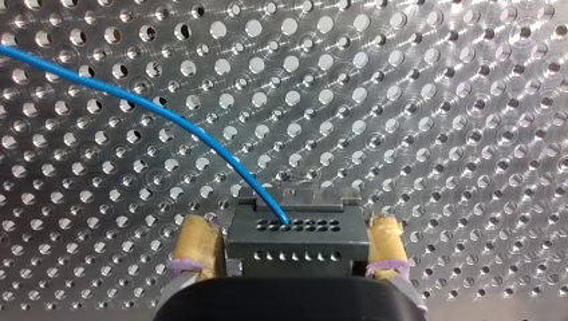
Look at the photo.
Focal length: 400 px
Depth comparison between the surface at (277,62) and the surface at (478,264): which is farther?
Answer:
the surface at (478,264)
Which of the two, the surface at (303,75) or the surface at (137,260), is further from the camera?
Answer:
the surface at (137,260)
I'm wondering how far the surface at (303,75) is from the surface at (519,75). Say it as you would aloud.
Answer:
twelve centimetres
